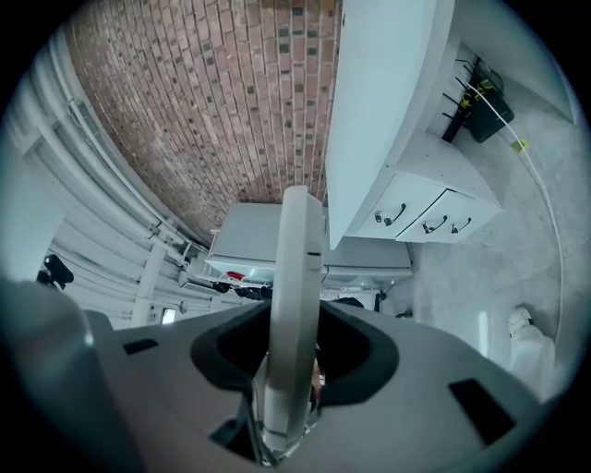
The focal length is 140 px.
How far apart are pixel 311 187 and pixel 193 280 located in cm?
235.3

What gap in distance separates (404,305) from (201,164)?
188.3 centimetres

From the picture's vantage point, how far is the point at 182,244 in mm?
1691

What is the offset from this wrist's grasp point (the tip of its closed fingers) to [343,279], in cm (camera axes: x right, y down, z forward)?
(35.4, 27.5, 83.6)

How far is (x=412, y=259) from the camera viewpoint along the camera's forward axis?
84.4cm

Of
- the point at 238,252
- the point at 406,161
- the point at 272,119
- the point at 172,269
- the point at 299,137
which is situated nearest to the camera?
the point at 406,161

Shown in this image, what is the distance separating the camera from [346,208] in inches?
14.90

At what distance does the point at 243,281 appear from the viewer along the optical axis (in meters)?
1.290

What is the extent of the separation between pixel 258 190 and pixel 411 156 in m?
1.018

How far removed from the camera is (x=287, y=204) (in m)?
0.103

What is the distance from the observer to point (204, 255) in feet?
7.143

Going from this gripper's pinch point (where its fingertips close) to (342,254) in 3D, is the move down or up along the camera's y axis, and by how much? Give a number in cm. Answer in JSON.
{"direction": "down", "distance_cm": 8.3}

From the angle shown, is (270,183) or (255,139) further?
(270,183)

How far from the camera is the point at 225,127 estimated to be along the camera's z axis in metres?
0.634

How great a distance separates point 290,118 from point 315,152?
0.808ft

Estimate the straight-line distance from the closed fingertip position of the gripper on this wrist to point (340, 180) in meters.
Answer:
0.446

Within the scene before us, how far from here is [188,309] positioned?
6.813ft

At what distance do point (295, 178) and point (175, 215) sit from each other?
5.472 feet

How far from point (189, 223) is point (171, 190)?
645mm

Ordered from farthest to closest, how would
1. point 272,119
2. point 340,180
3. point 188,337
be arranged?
point 272,119, point 340,180, point 188,337

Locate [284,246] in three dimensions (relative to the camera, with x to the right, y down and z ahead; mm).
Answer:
(-7, 8, 95)

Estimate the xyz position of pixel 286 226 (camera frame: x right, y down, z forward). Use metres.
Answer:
(-0.006, -0.005, 0.098)

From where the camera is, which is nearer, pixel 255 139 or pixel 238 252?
pixel 255 139

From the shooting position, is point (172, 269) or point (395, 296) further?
point (172, 269)

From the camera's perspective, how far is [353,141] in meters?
0.315

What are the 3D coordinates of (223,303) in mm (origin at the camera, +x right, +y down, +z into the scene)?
(-1897, 1843, 3215)

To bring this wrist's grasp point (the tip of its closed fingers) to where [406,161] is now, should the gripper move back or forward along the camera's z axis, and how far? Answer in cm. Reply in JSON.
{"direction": "forward", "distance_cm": 16.2}
